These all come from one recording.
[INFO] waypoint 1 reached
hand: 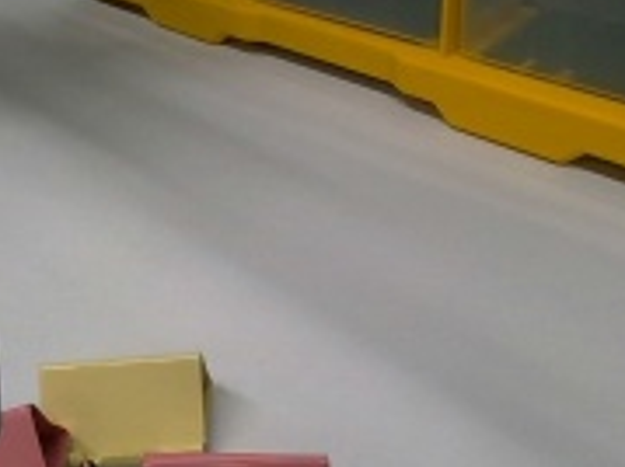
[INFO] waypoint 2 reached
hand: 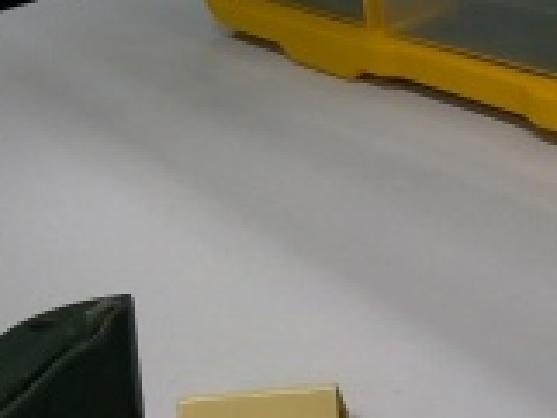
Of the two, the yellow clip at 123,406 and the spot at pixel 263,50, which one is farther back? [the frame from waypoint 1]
Farther: the spot at pixel 263,50
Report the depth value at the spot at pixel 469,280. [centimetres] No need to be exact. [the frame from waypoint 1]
24 centimetres, roughly.
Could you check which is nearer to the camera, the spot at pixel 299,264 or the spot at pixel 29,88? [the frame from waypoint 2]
The spot at pixel 299,264, by the look of it.
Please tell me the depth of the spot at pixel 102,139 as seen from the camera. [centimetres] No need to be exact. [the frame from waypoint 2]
39 centimetres.
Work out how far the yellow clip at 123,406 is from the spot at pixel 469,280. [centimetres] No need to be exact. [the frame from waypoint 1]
I get 11 centimetres.
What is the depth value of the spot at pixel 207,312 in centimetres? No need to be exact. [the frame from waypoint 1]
The camera is 23 centimetres from the spot at pixel 207,312.
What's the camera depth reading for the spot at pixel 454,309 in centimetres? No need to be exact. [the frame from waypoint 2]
Depth: 23 centimetres.
